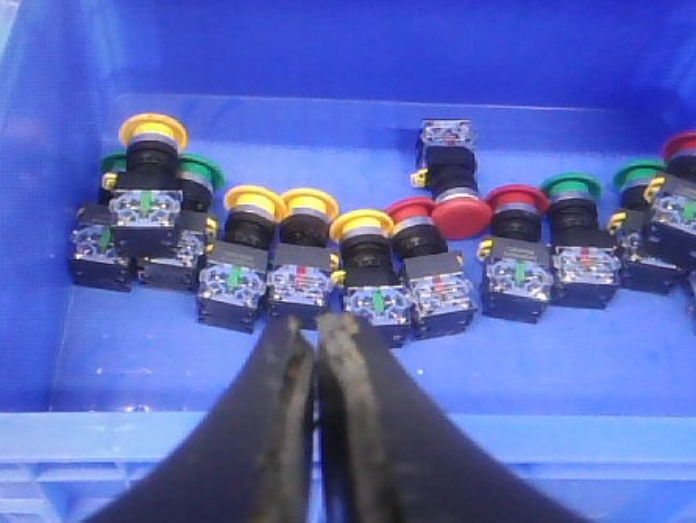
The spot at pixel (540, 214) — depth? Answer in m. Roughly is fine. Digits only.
0.48
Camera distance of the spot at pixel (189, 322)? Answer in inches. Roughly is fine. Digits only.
17
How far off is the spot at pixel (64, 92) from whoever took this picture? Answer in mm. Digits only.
404
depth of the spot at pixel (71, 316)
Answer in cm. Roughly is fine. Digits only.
42
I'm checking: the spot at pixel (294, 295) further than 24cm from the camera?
Yep.
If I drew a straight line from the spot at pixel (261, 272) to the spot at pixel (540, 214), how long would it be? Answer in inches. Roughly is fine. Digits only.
7
